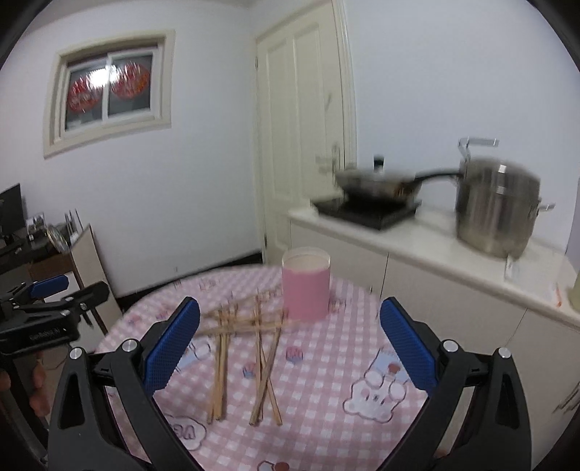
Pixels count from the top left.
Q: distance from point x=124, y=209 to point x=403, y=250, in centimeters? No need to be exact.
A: ~164 centimeters
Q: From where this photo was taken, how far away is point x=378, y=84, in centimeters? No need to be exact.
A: ~80 centimeters
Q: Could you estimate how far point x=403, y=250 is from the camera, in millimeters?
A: ~472 millimeters
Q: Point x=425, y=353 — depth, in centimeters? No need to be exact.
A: ~7 centimeters
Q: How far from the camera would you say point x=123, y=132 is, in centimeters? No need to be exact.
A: ~110 centimeters
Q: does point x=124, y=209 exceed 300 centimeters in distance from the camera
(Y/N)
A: N
